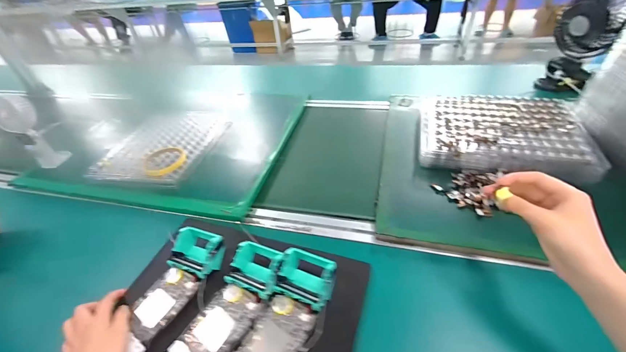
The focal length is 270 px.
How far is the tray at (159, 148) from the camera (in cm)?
68.2
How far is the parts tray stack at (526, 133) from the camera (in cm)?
56.0
